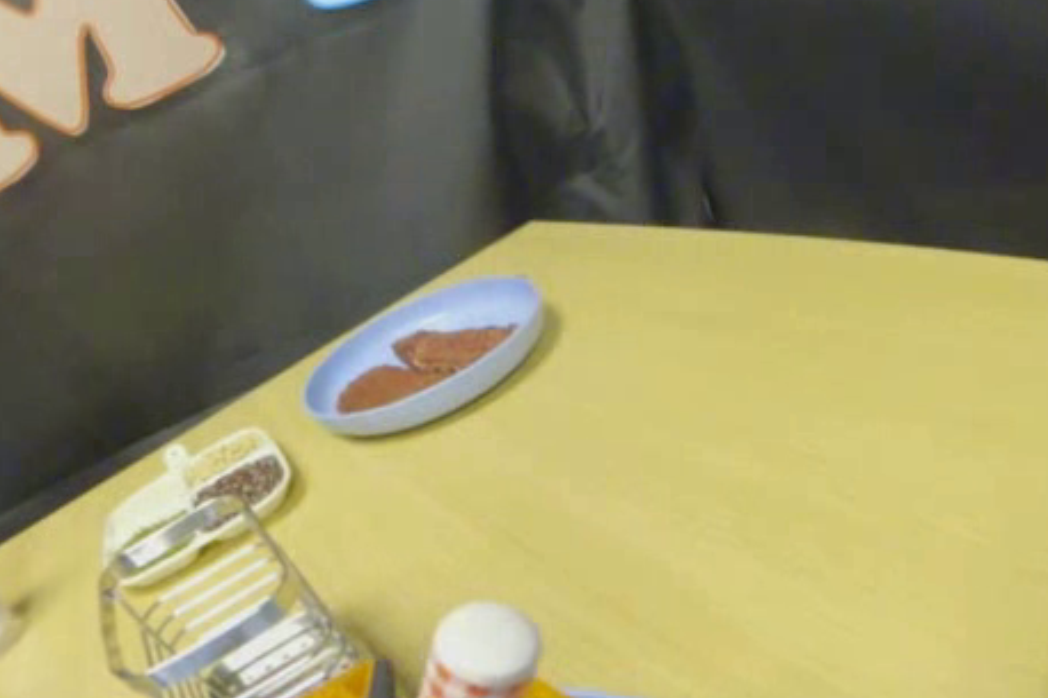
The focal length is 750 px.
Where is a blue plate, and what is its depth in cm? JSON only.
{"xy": [499, 298], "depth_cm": 62.1}
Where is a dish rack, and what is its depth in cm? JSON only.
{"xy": [225, 641], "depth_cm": 21.9}
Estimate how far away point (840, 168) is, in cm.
83.8
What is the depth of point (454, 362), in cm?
55.5
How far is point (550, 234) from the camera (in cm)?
77.1
